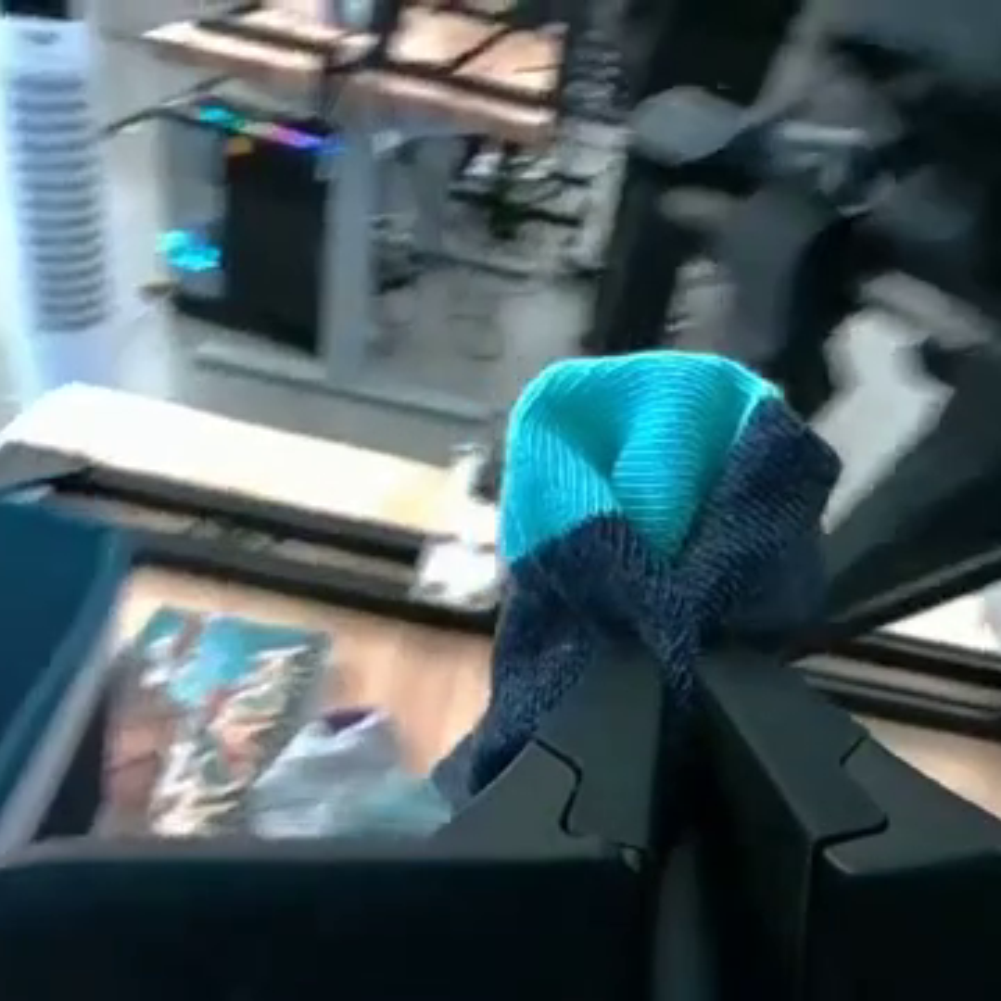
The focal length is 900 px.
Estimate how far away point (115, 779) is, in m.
0.45
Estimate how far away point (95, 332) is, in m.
1.65
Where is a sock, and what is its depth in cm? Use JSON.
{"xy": [668, 468], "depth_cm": 10.6}
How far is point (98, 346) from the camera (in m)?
1.67
